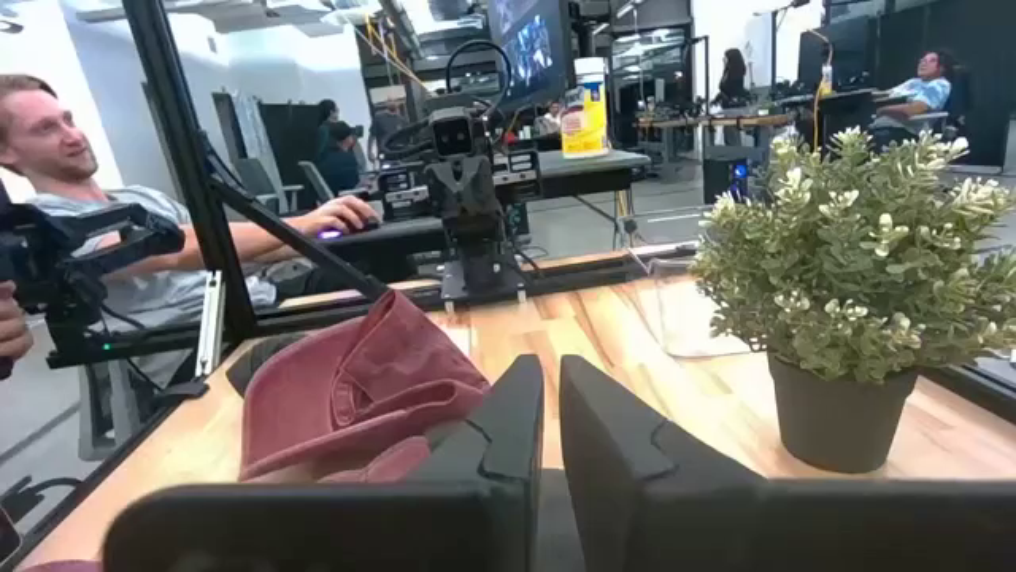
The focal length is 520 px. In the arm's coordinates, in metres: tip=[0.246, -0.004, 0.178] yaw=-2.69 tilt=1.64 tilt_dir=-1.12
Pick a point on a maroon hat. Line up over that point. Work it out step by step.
Maroon hat: at (375, 380)
Where the gripper would land: below the image
Gap right in the image ~ -0.149 m
Gap up in the image ~ 0.329 m
Image right, in the arm's axes = (cos(yaw), sin(yaw)) = (cos(-2.69), sin(-2.69)) = (-0.900, -0.436)
Image up, in the arm's axes = (-sin(yaw), cos(yaw)) = (0.436, -0.900)
Move = gap right * image right + gap up * image up = -0.149 * (-0.900, -0.436) + 0.329 * (0.436, -0.900) = (0.278, -0.231) m
Goal = tip + move = (0.246, -0.004) + (0.278, -0.231) = (0.524, -0.235) m
Distance to move = sqrt(0.278**2 + (-0.231)**2) = 0.361 m
Lined up before moving (within 0.02 m)? 0.361 >= 0.02, so no
